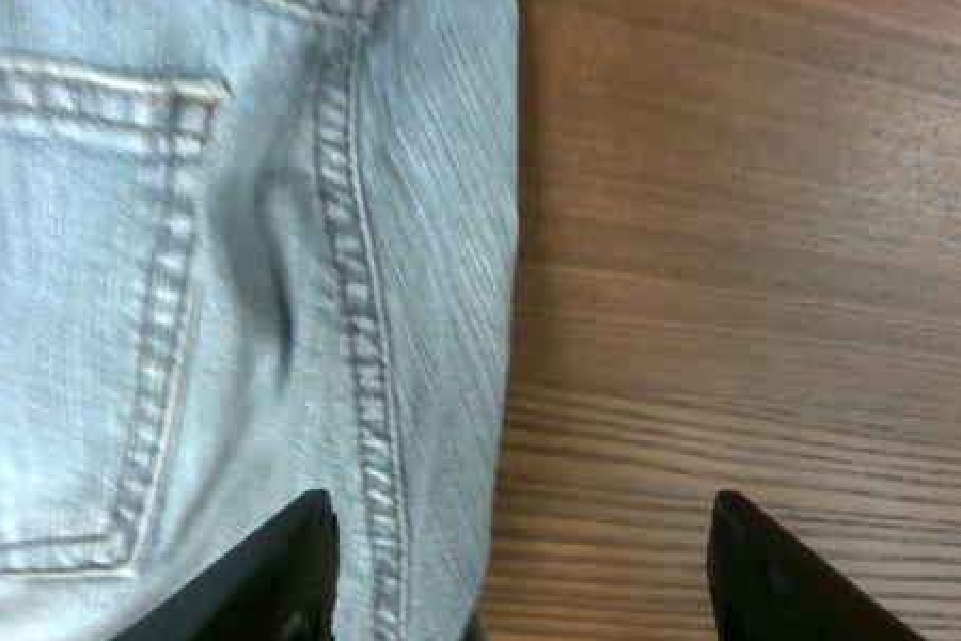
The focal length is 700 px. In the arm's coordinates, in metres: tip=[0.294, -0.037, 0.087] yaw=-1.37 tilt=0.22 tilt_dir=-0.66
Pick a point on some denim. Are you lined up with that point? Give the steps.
Denim: at (182, 84)
Spot straight below the gripper: (466, 291)
Gap right in the image ≈ -0.066 m
Gap up in the image ≈ 0.054 m
Image right, in the arm's axes = (cos(yaw), sin(yaw)) = (cos(-1.37), sin(-1.37)) = (0.199, -0.980)
Image up, in the arm's axes = (-sin(yaw), cos(yaw)) = (0.980, 0.199)
Move = gap right × image right + gap up × image up = -0.066 × (0.199, -0.980) + 0.054 × (0.980, 0.199) = (0.040, 0.075) m
New position = tip + move = (0.294, -0.037) + (0.040, 0.075) = (0.334, 0.038) m
Distance to move = √(0.040² + 0.075²) = 0.085 m
Lined up (within 0.02 m)? 0.085 ≥ 0.02, so no
